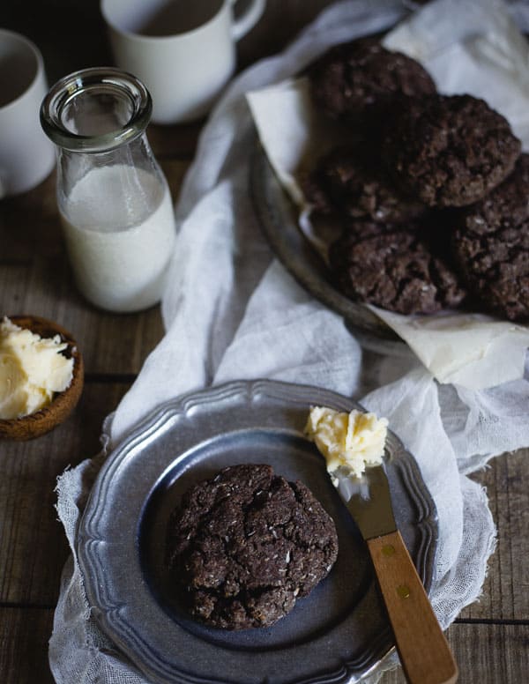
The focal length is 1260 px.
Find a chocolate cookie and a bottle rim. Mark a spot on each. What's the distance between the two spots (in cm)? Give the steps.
Chocolate cookie: at (248, 547), depth: about 58.3 cm
Bottle rim: at (84, 86), depth: about 63.3 cm
Difference in the image plane: about 23.8 cm
Depth difference = 63.3 - 58.3 = 5.0 cm
Distance = sqrt(difference in the image plane^2 + depth difference^2) = sqrt(23.8^2 + 5.0^2) = 24.3 cm
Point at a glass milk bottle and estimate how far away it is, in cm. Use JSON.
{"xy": [109, 188], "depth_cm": 64.8}
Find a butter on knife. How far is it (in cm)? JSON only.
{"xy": [347, 440], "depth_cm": 61.9}
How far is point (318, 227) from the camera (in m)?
0.715
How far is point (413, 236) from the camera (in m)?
0.679
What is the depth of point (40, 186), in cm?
76.6
